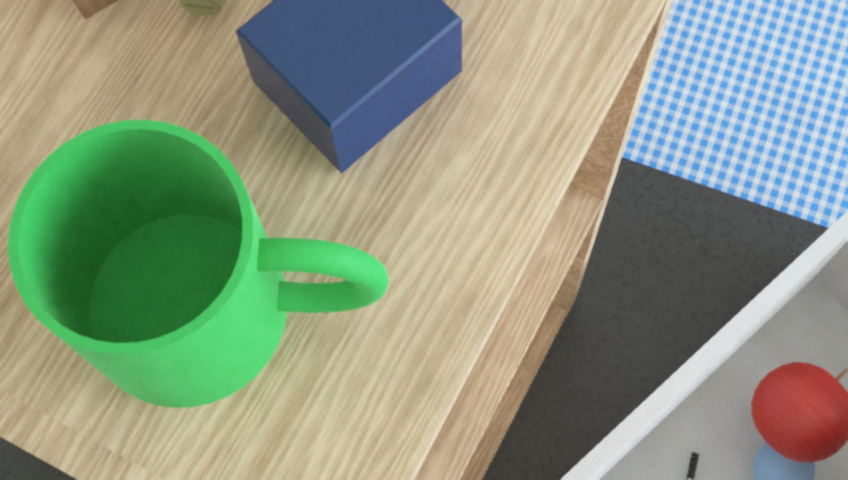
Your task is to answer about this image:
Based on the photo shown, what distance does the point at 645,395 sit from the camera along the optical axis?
36.55 inches

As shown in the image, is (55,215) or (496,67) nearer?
(55,215)

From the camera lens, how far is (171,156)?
40.8 centimetres

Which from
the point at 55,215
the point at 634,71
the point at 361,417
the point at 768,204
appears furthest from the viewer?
the point at 768,204

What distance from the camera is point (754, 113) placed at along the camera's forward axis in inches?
68.23

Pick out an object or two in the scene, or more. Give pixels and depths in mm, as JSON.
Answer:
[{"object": "block", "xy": [351, 66], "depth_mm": 435}]

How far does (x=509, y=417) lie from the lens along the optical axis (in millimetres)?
913

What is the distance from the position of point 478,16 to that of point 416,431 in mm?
153

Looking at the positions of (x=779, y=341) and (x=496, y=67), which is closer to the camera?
(x=496, y=67)

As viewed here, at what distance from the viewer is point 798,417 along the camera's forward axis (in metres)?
0.827

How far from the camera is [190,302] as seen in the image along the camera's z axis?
45.2 cm

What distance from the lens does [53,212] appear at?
0.403m

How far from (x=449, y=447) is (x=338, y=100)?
287 millimetres

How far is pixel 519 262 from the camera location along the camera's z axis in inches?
18.04

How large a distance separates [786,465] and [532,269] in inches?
10.97

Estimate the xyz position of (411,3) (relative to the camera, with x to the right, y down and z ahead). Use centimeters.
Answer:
(-0.4, -7.8, 44.1)

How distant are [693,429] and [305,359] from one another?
1.728 feet

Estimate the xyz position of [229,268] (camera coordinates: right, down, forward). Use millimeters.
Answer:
(-66, 10, 456)
